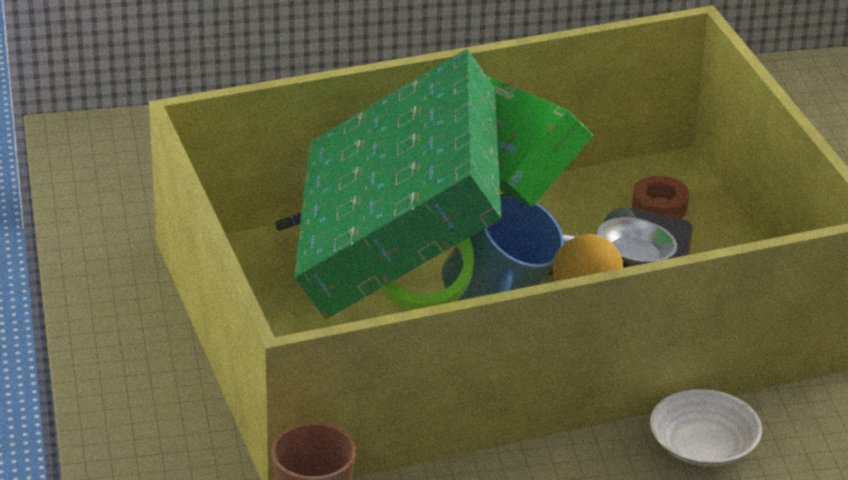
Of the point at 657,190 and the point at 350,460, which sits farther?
the point at 657,190

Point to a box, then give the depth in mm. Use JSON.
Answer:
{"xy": [399, 184], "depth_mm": 2311}

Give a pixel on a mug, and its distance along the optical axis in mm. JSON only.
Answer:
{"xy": [508, 251], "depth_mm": 2492}

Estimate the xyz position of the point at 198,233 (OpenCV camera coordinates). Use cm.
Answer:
(-20.9, -0.6, 238.1)

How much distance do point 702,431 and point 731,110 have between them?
41.1 cm

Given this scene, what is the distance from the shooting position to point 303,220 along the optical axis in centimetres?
237.8

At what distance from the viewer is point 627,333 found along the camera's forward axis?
2327 millimetres

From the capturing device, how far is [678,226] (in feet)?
8.427

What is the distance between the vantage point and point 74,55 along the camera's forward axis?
107.98 inches

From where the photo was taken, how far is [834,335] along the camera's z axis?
2.419 m

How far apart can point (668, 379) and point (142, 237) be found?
1.881 feet

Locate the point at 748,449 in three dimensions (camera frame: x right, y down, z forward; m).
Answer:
(0.293, 0.189, 2.322)

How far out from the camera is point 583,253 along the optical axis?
2.365m

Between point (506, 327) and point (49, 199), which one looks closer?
point (506, 327)

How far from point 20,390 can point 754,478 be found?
1.626m

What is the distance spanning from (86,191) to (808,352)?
76.9 centimetres

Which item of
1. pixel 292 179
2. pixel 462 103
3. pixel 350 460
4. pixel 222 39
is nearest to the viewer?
pixel 350 460

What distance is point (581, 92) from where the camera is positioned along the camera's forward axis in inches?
104.48

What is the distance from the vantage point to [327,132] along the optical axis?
253.3cm
